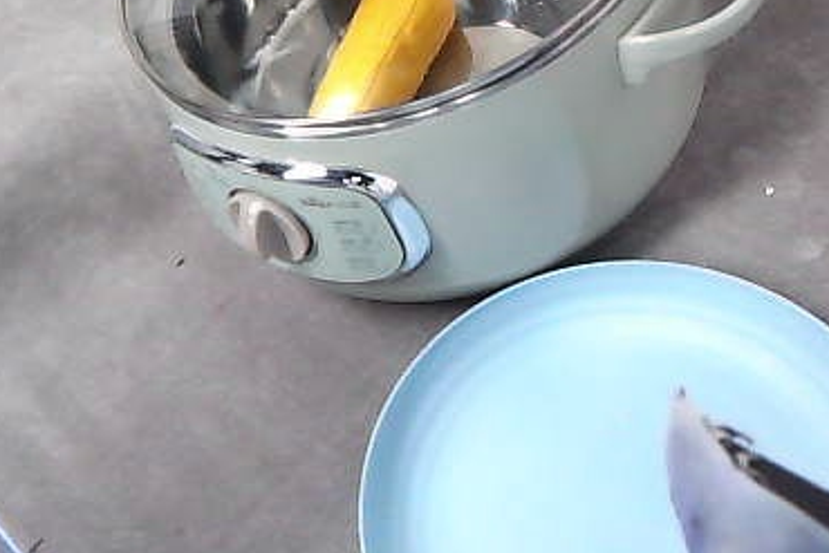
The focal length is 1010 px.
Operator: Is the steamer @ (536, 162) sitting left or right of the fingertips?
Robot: right
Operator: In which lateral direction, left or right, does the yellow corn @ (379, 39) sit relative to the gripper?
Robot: right
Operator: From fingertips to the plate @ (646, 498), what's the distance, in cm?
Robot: 28.9
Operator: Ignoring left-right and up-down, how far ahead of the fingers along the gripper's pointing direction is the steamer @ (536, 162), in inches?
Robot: 10.1
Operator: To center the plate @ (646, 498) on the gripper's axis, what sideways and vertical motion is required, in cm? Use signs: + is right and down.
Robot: (12.2, 15.7)
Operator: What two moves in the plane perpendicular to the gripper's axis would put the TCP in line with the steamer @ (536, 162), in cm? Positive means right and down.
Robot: (8.1, 3.7)
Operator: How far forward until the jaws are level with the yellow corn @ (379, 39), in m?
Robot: 0.353
